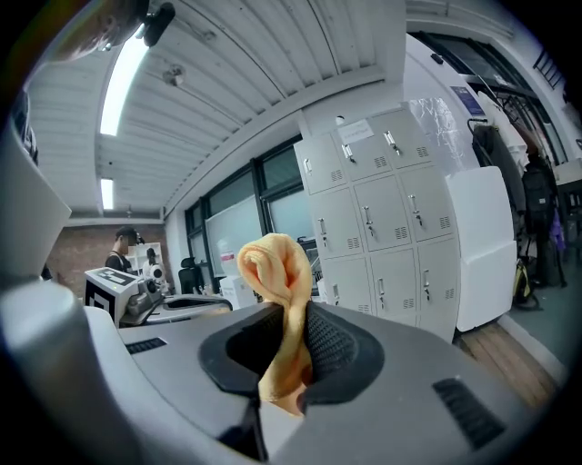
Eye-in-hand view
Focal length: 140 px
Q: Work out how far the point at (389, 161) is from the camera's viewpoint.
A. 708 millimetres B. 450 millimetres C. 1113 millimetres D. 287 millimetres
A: A
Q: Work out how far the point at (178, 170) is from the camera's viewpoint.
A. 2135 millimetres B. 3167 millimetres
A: A
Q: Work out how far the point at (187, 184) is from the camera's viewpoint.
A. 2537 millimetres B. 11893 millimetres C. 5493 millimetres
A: A
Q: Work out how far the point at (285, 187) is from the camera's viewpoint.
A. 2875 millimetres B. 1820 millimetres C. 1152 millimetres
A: B
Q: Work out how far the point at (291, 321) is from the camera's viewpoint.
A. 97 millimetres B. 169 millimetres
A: A
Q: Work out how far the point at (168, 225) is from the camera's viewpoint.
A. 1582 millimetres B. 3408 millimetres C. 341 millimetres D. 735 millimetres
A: B
